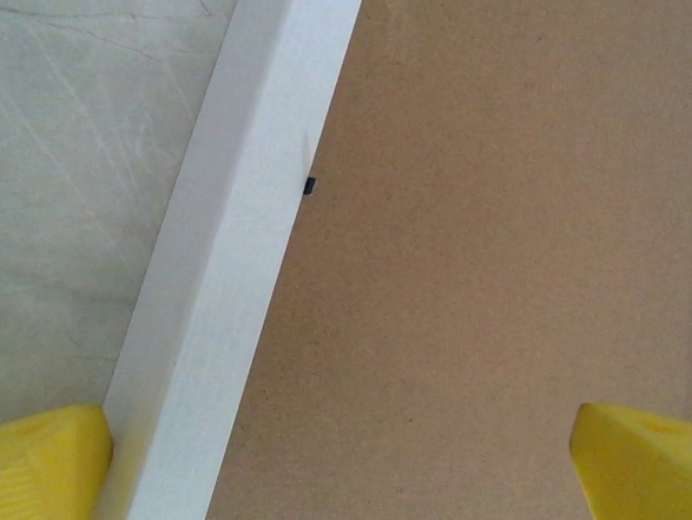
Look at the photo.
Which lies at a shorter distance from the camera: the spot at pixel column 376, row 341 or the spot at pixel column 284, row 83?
spot at pixel column 284, row 83

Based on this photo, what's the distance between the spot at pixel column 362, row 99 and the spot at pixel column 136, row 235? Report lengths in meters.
0.079

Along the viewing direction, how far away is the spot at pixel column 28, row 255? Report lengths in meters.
0.089

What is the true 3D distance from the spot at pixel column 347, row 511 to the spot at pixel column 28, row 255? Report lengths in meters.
0.129

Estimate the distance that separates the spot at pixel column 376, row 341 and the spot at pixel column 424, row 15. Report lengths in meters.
0.113

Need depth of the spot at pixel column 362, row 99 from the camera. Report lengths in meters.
0.142

